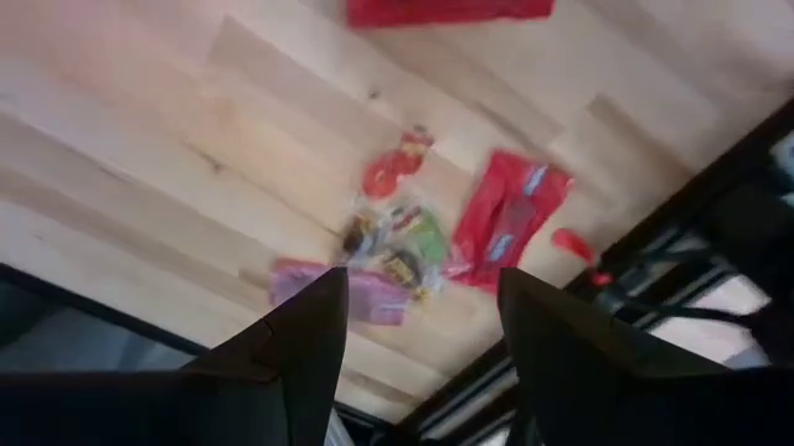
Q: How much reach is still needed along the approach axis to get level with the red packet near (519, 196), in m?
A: 0.166 meters.
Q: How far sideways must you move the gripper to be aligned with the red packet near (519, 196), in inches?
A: Estimate: 2.9 inches right.
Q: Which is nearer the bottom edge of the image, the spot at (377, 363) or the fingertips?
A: The spot at (377, 363) is closer to the bottom edge than the fingertips.
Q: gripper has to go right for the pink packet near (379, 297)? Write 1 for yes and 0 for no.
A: 0
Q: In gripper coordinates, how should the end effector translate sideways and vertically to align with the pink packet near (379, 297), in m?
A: Move 0.024 meters left and 0.117 meters down.
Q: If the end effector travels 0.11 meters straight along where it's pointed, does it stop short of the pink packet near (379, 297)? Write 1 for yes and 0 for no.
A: 1
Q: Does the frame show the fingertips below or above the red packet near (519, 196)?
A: The fingertips appear below the red packet near (519, 196) in the frame.
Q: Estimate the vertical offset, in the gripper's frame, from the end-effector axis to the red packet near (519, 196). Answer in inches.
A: Go 0.9 inches down.
